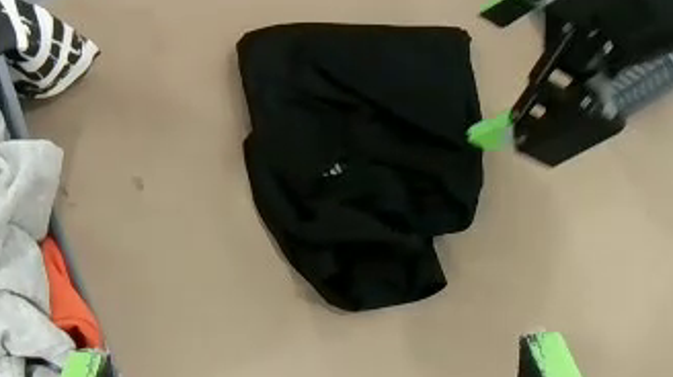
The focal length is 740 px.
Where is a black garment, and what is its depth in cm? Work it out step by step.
Pixel: (364, 164)
Opposite edges: (249, 170), (481, 160)
Size in pixels = sqrt((481 - 249)**2 + (170 - 160)**2) = 232 px
Actual size ~ 19.7 cm
Depth = focal length * actual size / size in pixels = 740 * 19.7 / 232 = 62.8 cm
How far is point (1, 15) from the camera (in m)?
0.463
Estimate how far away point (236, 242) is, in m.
0.577
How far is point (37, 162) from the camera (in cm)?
39.8
